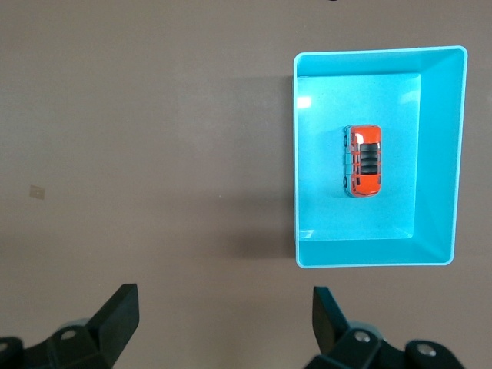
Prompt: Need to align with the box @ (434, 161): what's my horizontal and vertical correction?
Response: Right 31.3 cm, up 6.2 cm

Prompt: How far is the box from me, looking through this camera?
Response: About 47.2 cm

